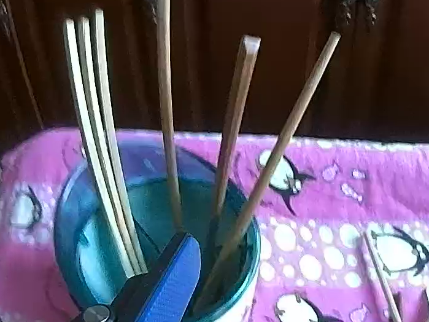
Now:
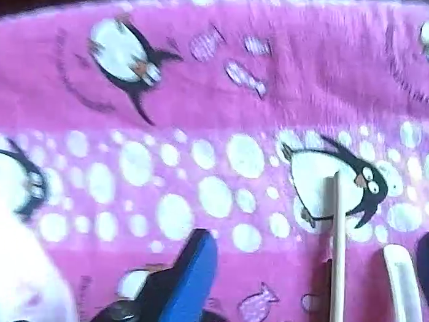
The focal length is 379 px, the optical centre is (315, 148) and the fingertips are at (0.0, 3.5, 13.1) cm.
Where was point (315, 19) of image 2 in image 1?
[390, 160]
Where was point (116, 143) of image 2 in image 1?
[272, 225]
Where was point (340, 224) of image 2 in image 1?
[403, 273]
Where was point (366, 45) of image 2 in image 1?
[419, 175]
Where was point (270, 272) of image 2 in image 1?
[366, 297]
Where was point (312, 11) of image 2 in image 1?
[388, 155]
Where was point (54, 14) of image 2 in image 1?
[219, 138]
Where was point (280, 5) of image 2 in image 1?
[371, 150]
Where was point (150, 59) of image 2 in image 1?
[296, 178]
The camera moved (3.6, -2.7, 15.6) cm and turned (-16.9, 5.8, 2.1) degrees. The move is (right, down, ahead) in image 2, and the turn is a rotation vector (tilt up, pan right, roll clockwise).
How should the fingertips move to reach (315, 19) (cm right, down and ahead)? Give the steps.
In image 1: (390, 160)
Lens distortion: too large to triangulate
Depth by eye ≈ 20.4 cm
Right of the camera ≈ 0.0 cm
Down from the camera ≈ -7.2 cm
From the fingertips = (right, down, depth) - fingertips = (0.0, -7.2, 20.4) - (0.0, 3.5, 13.1) = (0.0, -10.7, 7.3) cm
If I closed now, would that point be between the fingertips? no
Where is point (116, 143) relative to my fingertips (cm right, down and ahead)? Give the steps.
In image 1: (272, 225)
Lens distortion: too large to triangulate
Depth by eye ≈ 18.9 cm
Right of the camera ≈ -11.0 cm
Down from the camera ≈ -0.3 cm
From the fingertips = (right, down, depth) - fingertips = (-11.0, -0.3, 18.9) - (0.0, 3.5, 13.1) = (-11.0, -3.8, 5.8) cm
If I closed now, would that point be between the fingertips? no
